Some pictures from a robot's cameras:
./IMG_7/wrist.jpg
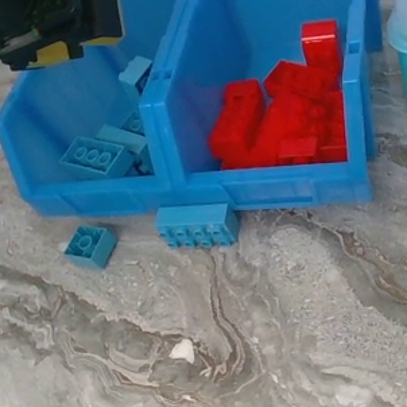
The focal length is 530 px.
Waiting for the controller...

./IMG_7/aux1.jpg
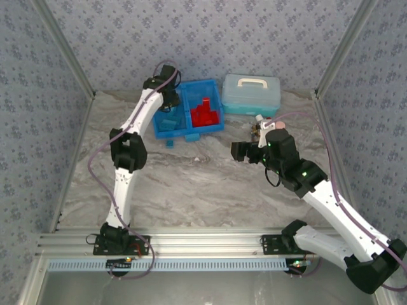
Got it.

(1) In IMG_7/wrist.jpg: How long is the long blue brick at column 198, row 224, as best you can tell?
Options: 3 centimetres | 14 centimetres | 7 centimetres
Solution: 7 centimetres
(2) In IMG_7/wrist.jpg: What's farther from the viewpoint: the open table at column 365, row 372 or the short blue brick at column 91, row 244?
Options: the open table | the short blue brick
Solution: the short blue brick
